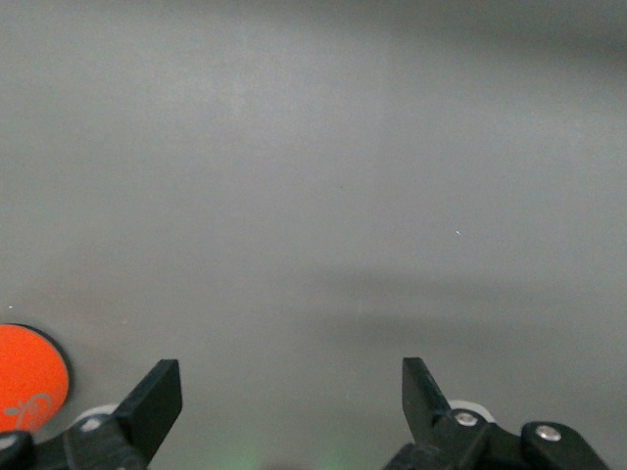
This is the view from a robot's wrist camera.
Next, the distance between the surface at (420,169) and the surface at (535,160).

173 millimeters

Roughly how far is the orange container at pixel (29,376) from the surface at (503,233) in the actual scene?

743 millimeters

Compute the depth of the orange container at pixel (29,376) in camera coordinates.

554 millimeters

